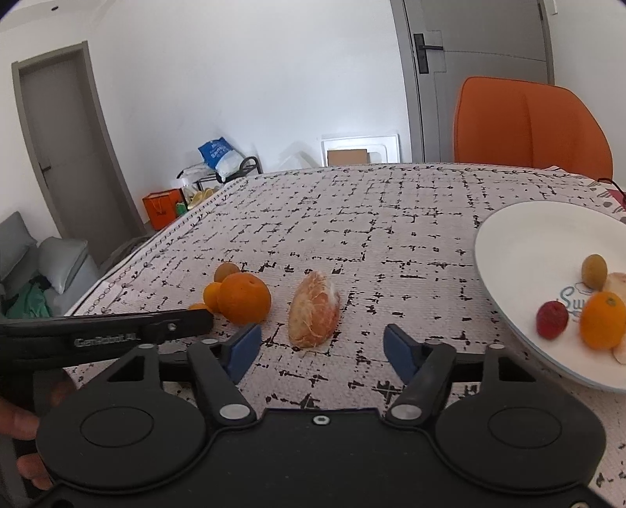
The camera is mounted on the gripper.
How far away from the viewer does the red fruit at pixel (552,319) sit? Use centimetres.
13.6cm.
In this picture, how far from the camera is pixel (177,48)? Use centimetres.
149.4cm.
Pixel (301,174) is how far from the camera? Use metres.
0.508m.
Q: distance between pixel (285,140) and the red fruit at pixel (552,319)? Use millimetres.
1847mm.
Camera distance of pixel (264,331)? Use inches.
8.3in.
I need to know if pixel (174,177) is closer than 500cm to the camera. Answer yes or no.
Yes.
